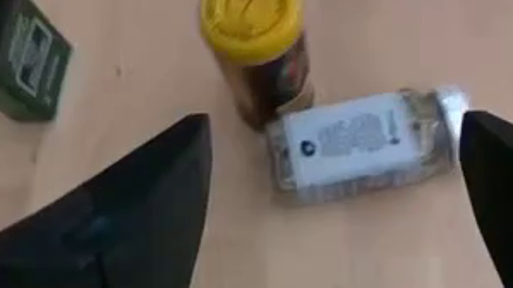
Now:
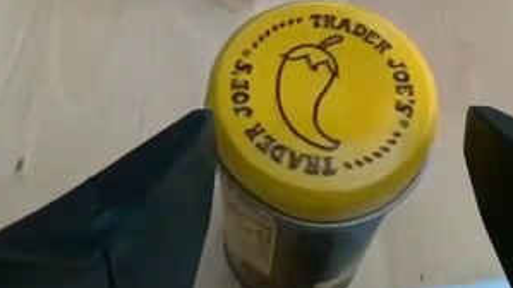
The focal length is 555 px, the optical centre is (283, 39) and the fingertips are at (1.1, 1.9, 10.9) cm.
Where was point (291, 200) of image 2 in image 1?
[237, 53]
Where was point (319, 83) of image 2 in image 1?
[244, 4]
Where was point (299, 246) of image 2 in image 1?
[252, 77]
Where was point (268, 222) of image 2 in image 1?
[240, 70]
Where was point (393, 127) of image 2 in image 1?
[276, 17]
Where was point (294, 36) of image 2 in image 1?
out of view
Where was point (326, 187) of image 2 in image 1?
[253, 45]
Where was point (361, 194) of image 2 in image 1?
[266, 46]
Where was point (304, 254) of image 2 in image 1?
[257, 82]
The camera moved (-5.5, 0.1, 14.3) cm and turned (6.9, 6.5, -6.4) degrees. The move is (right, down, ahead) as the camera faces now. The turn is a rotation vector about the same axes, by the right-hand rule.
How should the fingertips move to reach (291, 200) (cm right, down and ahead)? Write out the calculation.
In image 1: (237, 53)
Lens distortion: small
With the camera's turn undone = (237, 53) rotated by (-6.9, -6.5, 6.4) degrees = (167, 112)
Parallax in x = 167 - 291 = -124 px
Pixels from centre = 167 - 283 = -116 px
Depth = (focal length * move right - pixels from centre * move ahead) / parallax = (555 * (-5.5) - (-116) * 14.3) / (-124) = (-3052.5 - (-1658.8)) / (-124) = -1393.7 / (-124) = 11.2 cm
Right of the camera = (x - centre x) * depth / focal length = (291 - 283) * 11.2 / 555 = 0.2 cm
Down from the camera = (y - centre y) * depth / focal length = (200 - 39) * 11.2 / 555 = 3.2 cm
From the fingertips = (right, down, depth) - fingertips = (0.2, 3.2, 11.2) - (1.1, 1.9, 10.9) = (-0.9, 1.3, 0.3) cm
Between the fingers? maybe
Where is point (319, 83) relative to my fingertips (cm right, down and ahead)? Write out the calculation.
In image 1: (244, 4)
Lens distortion: small
With the camera's turn undone = (244, 4) rotated by (-6.9, -6.5, 6.4) degrees = (181, 63)
Parallax in x = 181 - 319 = -138 px
Pixels from centre = 181 - 283 = -102 px
Depth = (focal length * move right - pixels from centre * move ahead) / parallax = (555 * (-5.5) - (-102) * 14.3) / (-138) = (-3052.5 - (-1458.6)) / (-138) = -1593.9 / (-138) = 11.6 cm
Right of the camera = (x - centre x) * depth / focal length = (319 - 283) * 11.6 / 555 = 0.8 cm
Down from the camera = (y - centre y) * depth / focal length = (83 - 39) * 11.6 / 555 = 0.9 cm
From the fingertips = (right, down, depth) - fingertips = (0.8, 0.9, 11.6) - (1.1, 1.9, 10.9) = (-0.3, -1.0, 0.7) cm
Between the fingers? maybe
